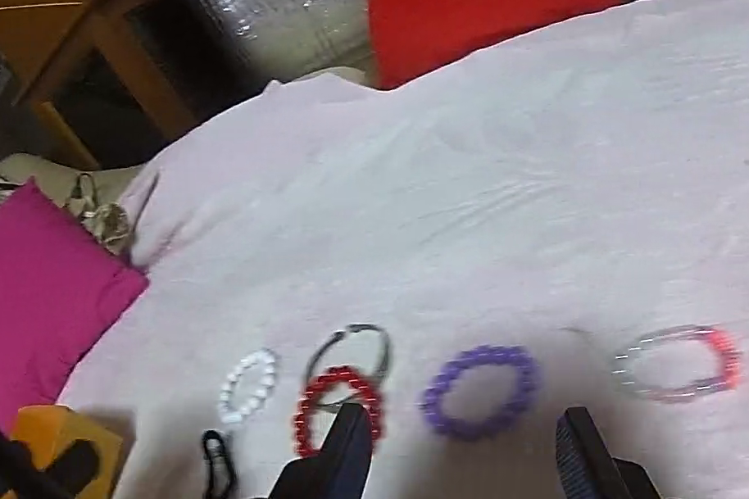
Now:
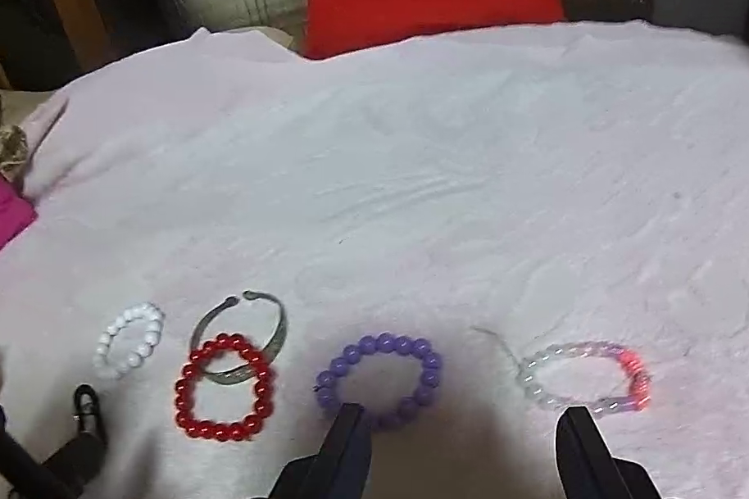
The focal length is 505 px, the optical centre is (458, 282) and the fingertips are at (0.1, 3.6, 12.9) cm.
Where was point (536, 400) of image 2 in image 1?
[628, 391]
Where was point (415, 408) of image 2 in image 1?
[514, 413]
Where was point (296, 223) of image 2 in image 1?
[390, 253]
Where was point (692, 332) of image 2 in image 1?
out of view
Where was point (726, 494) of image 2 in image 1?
out of view
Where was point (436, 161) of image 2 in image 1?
[514, 170]
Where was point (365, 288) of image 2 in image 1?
[460, 306]
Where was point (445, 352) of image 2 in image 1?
[538, 356]
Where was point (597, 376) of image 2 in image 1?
[688, 360]
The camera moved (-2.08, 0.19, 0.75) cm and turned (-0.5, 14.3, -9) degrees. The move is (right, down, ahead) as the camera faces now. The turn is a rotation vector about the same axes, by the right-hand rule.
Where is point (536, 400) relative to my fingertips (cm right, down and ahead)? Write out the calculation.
Same point in image 1: (628, 391)
Lens distortion: too large to triangulate
Estimated depth ≈ 21.5 cm
Right of the camera = (x − centre x) × depth ÷ focal length = (536 − 458) × 21.5 ÷ 505 = 3.3 cm
Down from the camera = (y − centre y) × depth ÷ focal length = (400 − 282) × 21.5 ÷ 505 = 5.0 cm
From the fingertips = (right, down, depth) − fingertips = (3.3, 5.0, 21.5) − (0.1, 3.6, 12.9) = (3.2, 1.4, 8.6) cm
Would closing now pinch that exact spot? no
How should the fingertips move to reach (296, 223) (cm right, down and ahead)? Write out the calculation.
Same point in image 1: (390, 253)
Lens distortion: too large to triangulate
Estimated depth ≈ 32.9 cm
Right of the camera ≈ -11.1 cm
Down from the camera ≈ -4.0 cm
From the fingertips = (right, down, depth) − fingertips = (-11.1, -4.0, 32.9) − (0.1, 3.6, 12.9) = (-11.2, -7.6, 20.0) cm
Would closing now pinch that exact spot? no
